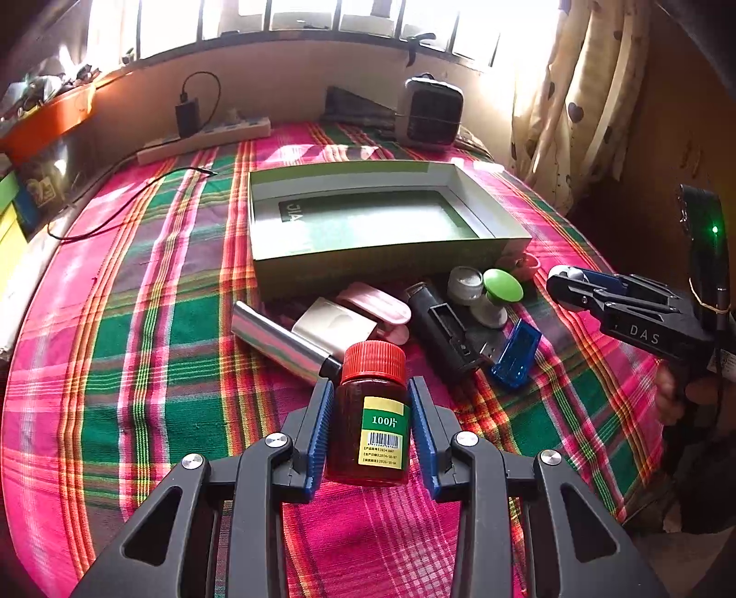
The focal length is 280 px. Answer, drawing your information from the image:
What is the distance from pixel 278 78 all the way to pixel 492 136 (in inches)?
22.52

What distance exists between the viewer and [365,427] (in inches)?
3.62

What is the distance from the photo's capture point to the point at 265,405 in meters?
0.142

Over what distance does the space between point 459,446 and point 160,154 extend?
0.567m

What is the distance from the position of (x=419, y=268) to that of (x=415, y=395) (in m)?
0.128

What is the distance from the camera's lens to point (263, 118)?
0.416 metres

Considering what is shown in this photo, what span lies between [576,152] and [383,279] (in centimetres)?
85.6

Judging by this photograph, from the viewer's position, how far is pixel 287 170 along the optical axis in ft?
0.825

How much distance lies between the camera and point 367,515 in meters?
0.113

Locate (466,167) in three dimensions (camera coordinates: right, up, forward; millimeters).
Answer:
(170, 251, 424)

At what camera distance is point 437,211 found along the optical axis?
288 mm

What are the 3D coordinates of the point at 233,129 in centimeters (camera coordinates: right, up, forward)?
(-23.1, 31.5, 37.4)

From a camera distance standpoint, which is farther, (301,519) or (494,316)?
(494,316)

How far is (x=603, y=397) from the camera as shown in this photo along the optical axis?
0.168m

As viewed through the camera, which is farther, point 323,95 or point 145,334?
point 323,95

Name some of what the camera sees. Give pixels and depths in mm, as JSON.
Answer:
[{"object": "red-capped pill bottle", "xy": [370, 414], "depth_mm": 94}]

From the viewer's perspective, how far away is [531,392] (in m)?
0.165

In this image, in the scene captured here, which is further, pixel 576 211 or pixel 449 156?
pixel 576 211
